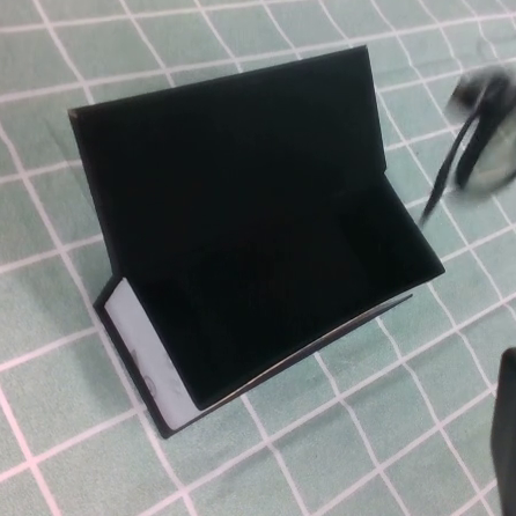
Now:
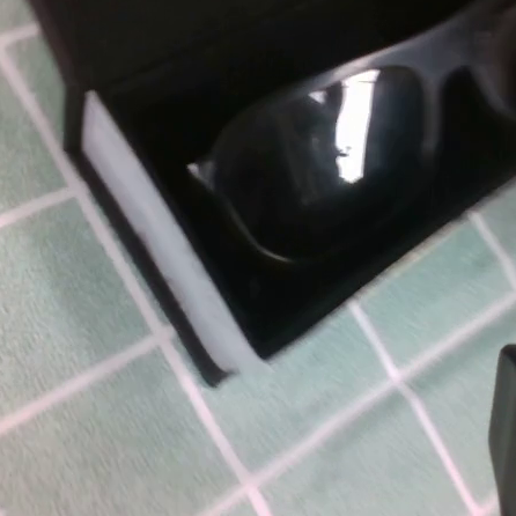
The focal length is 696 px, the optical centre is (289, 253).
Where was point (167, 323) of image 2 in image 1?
[142, 402]
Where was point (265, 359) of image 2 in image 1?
[199, 409]
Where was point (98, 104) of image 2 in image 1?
[126, 284]
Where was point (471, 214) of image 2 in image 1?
[314, 351]
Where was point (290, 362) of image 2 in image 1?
[208, 427]
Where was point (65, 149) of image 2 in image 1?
[94, 306]
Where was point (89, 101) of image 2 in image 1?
[121, 282]
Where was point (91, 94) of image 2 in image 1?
[124, 279]
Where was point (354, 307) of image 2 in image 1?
[245, 399]
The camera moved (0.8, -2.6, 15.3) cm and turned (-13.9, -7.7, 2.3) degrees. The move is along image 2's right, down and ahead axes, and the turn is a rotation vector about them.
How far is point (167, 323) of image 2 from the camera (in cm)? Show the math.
In image 1: (142, 402)
Lens distortion: small
Corrected for the turn = (142, 402) rotated by (13.9, 7.7, -2.3) degrees = (243, 233)
Disparity in y = 233 - 323 = -90 px
Pixels from centre = 233 - 253 = -20 px
Depth = (focal length * move down - pixels from centre * move ahead) / disparity = (696 * (-2.6) - (-20) * 15.3) / (-90) = (-1809.6 - (-306)) / (-90) = -1503.6 / (-90) = 16.7 cm
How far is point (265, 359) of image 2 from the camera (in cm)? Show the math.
In image 1: (199, 409)
Lens distortion: small
Corrected for the turn = (199, 409) rotated by (13.9, 7.7, -2.3) degrees = (297, 238)
Disparity in y = 238 - 359 = -121 px
Pixels from centre = 238 - 253 = -15 px
Depth = (focal length * move down - pixels from centre * move ahead) / disparity = (696 * (-2.6) - (-15) * 15.3) / (-121) = (-1809.6 - (-229.5)) / (-121) = -1580.1 / (-121) = 13.1 cm
